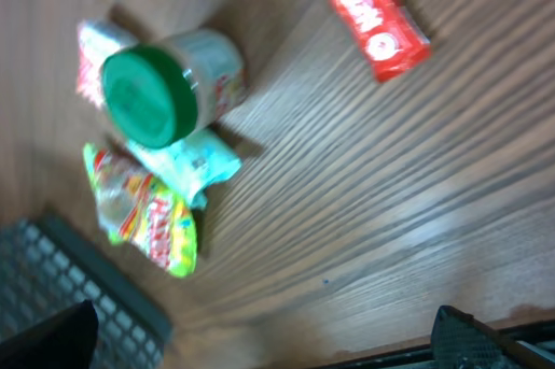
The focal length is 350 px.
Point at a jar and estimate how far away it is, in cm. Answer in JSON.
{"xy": [172, 81], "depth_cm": 20.9}
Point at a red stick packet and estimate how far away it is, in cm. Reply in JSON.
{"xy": [394, 44], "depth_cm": 19.5}
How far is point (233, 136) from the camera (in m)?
0.308
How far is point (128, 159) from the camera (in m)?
0.411
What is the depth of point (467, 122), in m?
0.208
